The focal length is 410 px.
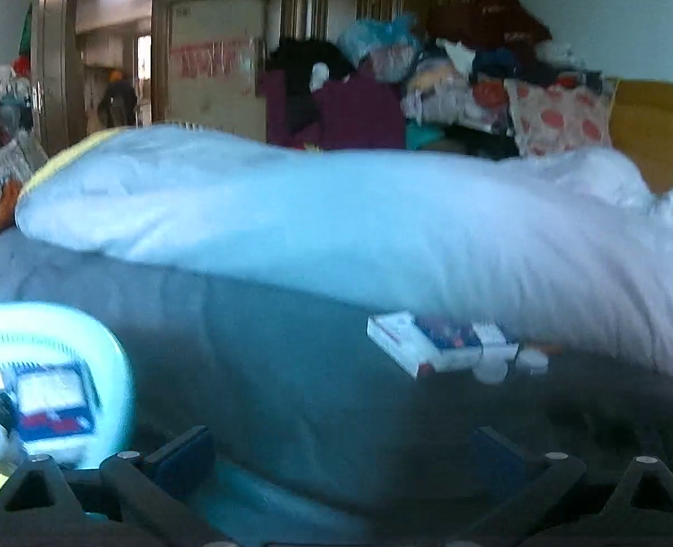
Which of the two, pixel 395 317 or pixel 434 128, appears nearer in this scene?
pixel 395 317

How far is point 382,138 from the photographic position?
1.670 metres

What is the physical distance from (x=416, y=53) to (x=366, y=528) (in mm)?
1808

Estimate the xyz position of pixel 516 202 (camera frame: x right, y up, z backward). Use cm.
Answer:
(24.0, 10.1, -52.2)

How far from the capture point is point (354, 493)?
0.883ft

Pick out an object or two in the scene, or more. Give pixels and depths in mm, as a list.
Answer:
- pale green slatted basket (6, 334): 274 mm
- cardboard carton (212, 56): 1520 mm
- spotted pillow (557, 118): 1207 mm
- bulky white duvet (395, 223): 529 mm

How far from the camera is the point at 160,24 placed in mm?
1545

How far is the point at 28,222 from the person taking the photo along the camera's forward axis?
77.6cm

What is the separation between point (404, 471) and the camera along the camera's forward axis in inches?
11.42

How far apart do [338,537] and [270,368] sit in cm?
20.1

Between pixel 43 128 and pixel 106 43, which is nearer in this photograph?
pixel 43 128

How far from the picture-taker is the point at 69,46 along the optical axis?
203.2cm

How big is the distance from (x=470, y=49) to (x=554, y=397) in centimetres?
168.7

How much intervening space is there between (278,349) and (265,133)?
1.346 m

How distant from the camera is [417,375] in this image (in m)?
0.403

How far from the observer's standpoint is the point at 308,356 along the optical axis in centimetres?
42.9

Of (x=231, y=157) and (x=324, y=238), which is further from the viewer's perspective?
(x=231, y=157)

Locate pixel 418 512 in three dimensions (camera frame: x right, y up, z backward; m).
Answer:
(0.058, -0.167, -0.254)
